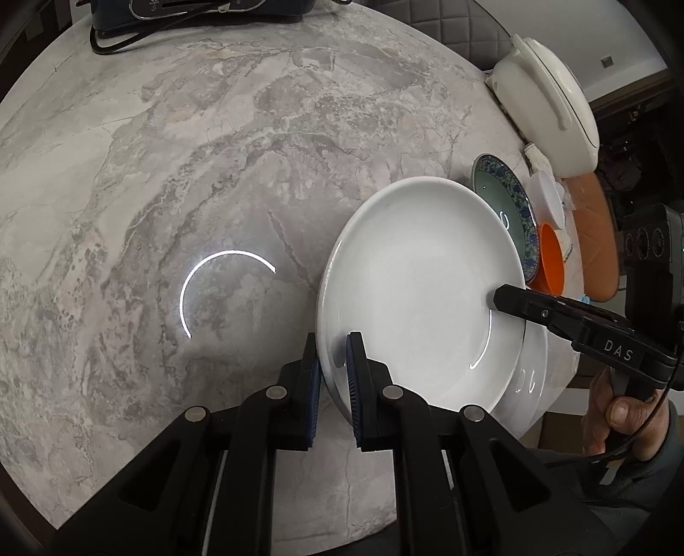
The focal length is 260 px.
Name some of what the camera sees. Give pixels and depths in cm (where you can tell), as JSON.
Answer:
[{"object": "grey-veined marble table", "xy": [180, 180], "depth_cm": 15.9}, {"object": "cream lidded pot", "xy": [547, 103]}, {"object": "white plate", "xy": [419, 291], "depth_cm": 15.0}]

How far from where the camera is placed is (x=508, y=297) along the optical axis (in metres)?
0.15

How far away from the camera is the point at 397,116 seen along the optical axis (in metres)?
0.26

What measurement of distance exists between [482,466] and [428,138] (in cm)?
31.9

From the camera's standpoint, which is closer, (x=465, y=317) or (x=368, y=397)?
(x=368, y=397)

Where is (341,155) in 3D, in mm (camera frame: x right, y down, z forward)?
(7, -105, 217)

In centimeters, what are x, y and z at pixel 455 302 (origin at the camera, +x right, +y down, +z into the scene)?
(7.9, 1.8, 15.9)

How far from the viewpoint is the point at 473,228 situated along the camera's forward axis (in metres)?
0.15

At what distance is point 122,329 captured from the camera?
0.13 meters

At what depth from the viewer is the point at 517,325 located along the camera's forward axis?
0.509 ft

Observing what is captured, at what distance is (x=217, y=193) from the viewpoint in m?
0.17

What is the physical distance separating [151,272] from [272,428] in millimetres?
137

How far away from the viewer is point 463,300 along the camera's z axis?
161 mm

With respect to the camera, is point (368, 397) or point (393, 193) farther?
point (393, 193)

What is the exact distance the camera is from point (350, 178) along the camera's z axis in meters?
0.22

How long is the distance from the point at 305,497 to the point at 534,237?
0.38m

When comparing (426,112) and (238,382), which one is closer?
(238,382)

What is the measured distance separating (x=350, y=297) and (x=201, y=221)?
11.4 cm
